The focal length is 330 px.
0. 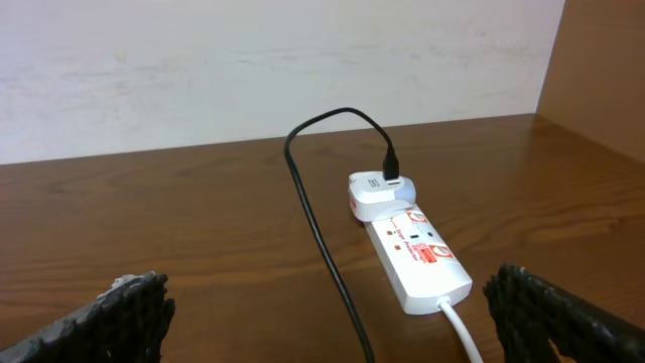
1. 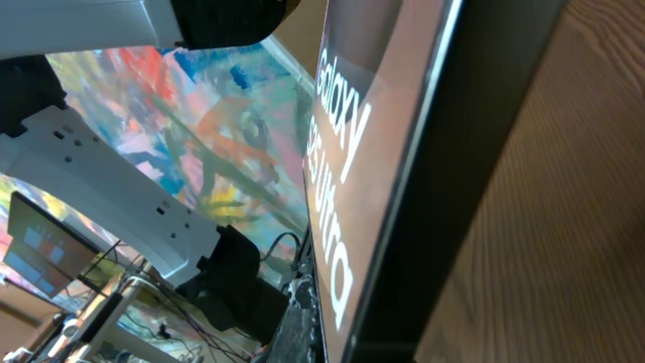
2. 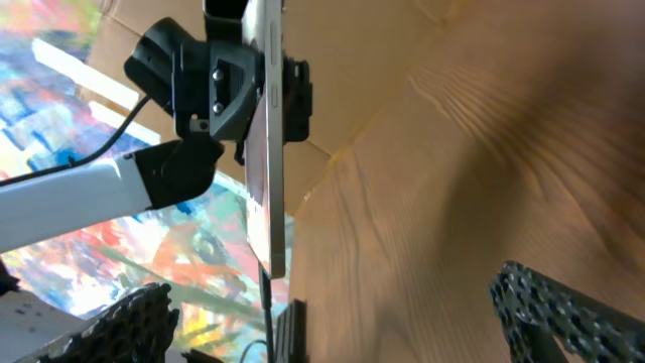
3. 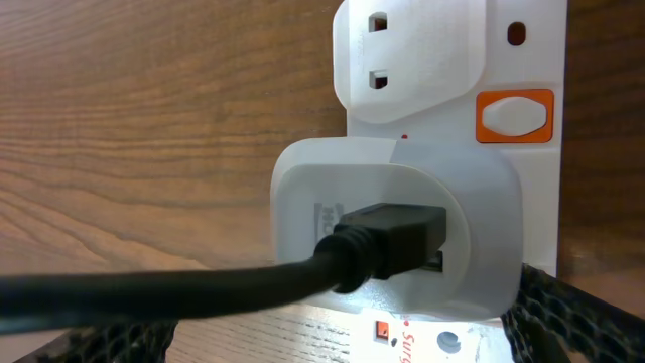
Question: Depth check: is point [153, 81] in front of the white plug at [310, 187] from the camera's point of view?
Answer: no

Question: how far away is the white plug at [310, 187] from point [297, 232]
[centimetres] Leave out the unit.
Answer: 1.4

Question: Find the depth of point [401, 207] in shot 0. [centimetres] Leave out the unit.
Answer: 34.9

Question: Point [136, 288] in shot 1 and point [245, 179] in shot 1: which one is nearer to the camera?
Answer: point [245, 179] in shot 1

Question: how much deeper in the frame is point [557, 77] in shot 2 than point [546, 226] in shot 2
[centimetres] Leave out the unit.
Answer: 7.3

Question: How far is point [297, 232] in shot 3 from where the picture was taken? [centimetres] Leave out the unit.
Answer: 9.4

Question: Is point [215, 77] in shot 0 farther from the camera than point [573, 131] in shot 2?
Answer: yes

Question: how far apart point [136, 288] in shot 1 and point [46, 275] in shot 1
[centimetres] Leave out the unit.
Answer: 88.4

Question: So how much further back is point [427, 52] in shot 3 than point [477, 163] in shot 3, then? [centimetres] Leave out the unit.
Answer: 2.2

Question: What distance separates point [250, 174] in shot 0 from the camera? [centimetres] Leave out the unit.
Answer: 49.3

